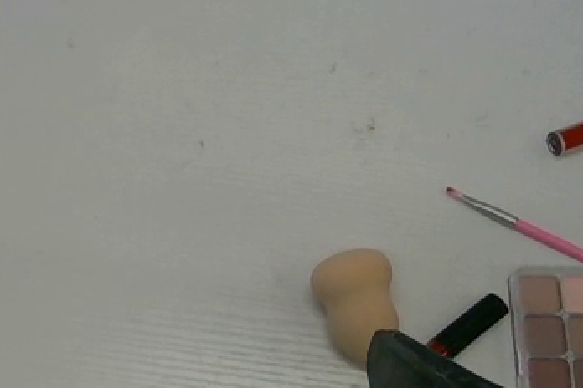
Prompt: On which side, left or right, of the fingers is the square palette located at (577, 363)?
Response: Right.

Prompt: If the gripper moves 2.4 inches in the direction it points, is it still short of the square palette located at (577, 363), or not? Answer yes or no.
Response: Yes.

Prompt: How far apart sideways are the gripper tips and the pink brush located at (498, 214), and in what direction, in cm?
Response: 16.0 centimeters right.

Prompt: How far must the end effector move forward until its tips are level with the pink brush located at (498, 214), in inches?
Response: 6.1 inches.

